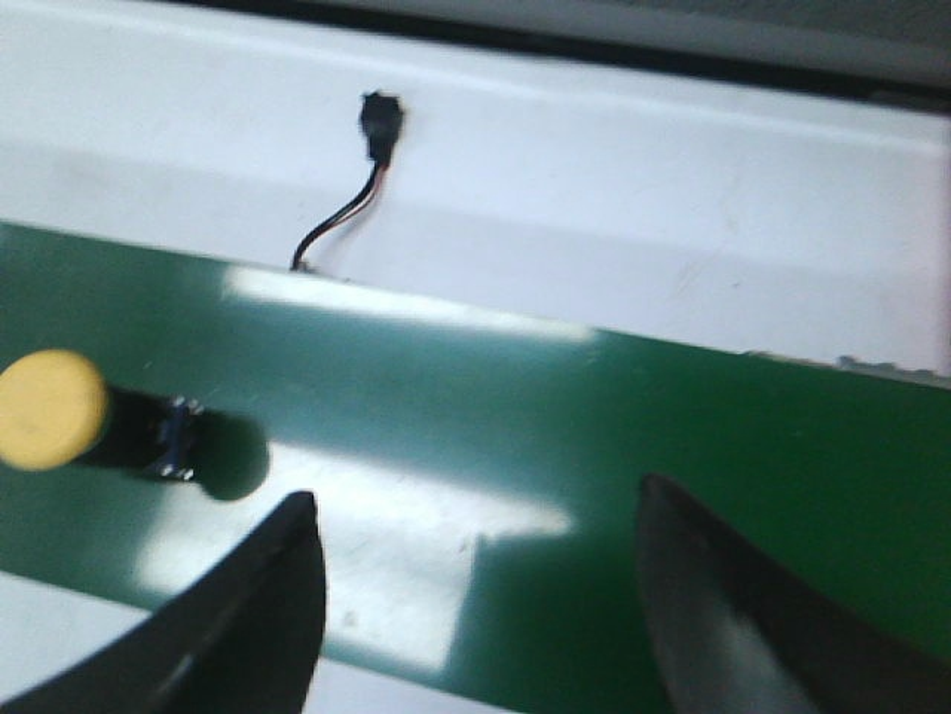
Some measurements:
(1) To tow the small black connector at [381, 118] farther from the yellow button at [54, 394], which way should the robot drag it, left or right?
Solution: Right.
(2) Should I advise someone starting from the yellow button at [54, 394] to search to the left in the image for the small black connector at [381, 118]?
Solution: No.
